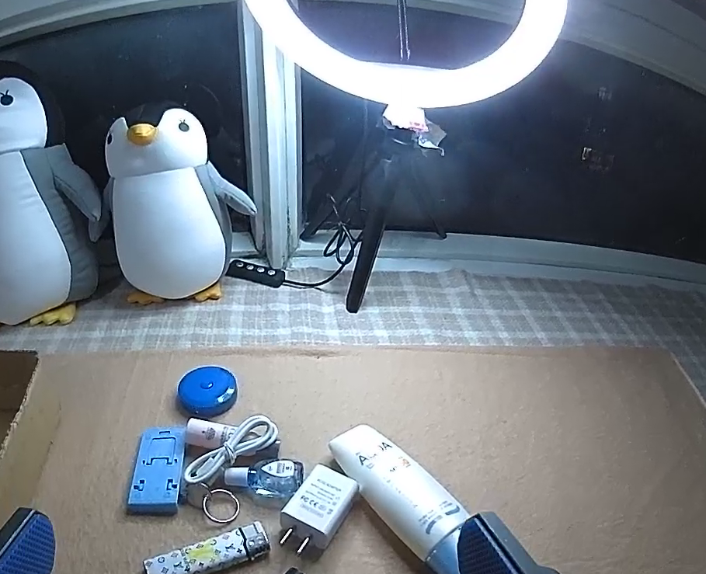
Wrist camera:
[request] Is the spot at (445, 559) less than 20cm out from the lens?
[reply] no
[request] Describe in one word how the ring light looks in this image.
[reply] Overexposed
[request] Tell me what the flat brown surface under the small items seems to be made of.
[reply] It seems to be made of cardboard.
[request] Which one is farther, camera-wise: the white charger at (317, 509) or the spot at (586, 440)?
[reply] spot at (586, 440)
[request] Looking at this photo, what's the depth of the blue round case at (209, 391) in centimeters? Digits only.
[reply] 37
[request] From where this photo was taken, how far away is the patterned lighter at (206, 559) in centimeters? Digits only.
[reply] 25
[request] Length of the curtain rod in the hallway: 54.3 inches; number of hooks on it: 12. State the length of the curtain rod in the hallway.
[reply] 54.3 inches
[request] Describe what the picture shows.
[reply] Small items such as a charger, a tube, a lighter and a coiled white cable lie on a brown board, with two plush penguins and a lit ring light on a tripod behind them.
